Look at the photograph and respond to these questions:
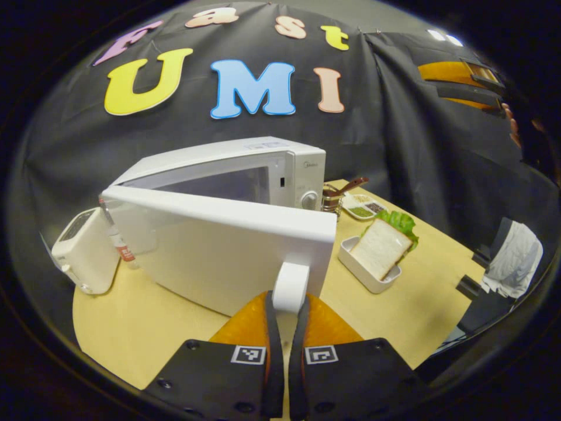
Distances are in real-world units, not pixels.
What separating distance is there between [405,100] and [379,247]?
956 mm

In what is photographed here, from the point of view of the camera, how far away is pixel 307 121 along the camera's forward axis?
2.489 ft

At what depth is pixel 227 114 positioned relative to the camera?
1.968ft

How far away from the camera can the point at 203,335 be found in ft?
0.826

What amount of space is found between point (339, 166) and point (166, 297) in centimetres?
97.7

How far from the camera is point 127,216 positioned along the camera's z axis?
0.568 ft

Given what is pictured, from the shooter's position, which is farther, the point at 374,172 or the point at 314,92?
the point at 374,172

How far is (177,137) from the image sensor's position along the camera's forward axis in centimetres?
54.9

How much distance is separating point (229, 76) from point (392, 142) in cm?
92.4

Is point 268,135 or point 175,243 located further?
point 268,135

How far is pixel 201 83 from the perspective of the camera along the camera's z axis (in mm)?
486

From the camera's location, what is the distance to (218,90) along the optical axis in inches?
20.85

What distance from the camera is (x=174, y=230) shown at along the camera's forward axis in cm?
15.5

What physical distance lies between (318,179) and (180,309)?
0.442 meters

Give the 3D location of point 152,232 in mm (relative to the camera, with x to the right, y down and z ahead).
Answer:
(-144, 27, 173)

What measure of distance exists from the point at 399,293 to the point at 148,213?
19.08 inches

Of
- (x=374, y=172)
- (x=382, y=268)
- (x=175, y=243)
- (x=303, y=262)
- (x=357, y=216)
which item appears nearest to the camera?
(x=303, y=262)

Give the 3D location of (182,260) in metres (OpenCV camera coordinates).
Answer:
(-0.115, 0.065, 0.189)

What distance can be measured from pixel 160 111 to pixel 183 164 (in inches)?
16.83

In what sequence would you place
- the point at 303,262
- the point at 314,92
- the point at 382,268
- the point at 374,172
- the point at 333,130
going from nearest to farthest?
the point at 303,262, the point at 382,268, the point at 314,92, the point at 333,130, the point at 374,172

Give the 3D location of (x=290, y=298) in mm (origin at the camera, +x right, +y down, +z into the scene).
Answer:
(6, 66, 110)

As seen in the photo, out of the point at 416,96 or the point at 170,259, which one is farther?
the point at 416,96

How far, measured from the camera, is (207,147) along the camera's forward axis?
16.58 inches
